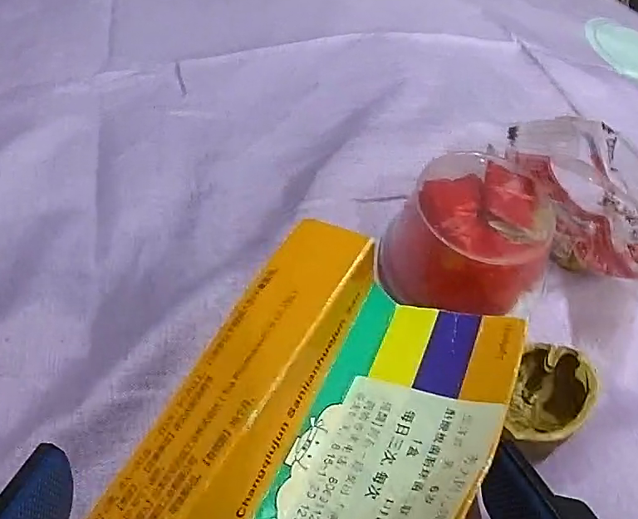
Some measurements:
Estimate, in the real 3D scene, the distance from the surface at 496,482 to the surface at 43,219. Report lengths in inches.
6.3 inches
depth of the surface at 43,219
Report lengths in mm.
159 millimeters
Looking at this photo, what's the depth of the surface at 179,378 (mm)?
124 millimeters
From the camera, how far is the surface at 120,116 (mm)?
202 millimeters
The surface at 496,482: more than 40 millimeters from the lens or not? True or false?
True
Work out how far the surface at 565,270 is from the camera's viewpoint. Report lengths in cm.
16.3 centimeters
